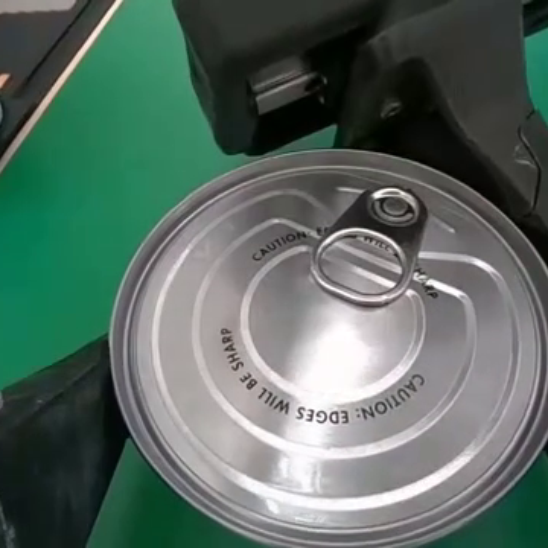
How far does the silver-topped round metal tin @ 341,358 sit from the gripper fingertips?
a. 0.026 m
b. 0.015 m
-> b.
